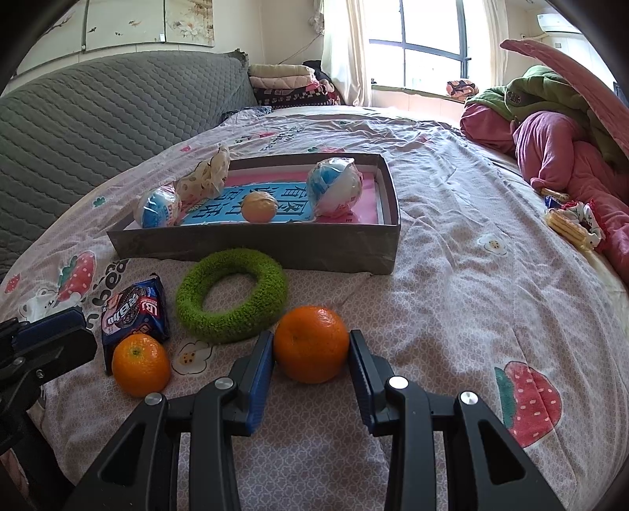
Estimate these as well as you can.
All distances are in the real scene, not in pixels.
distance from the spot at pixel (149, 330) to the spot at pixel (423, 254) is roughly 203mm
In camera coordinates, the spot at pixel (149, 330) has a depth of 128mm.
Looking through the camera, the spot at pixel (257, 409) is about 75mm away.
Of the two, the spot at pixel (159, 402) and the spot at pixel (423, 254), the one nearest the camera is the spot at pixel (159, 402).
The spot at pixel (476, 122) appears at a camera distance of 593mm.
Measured from the camera, the spot at pixel (506, 177) is 378mm away.
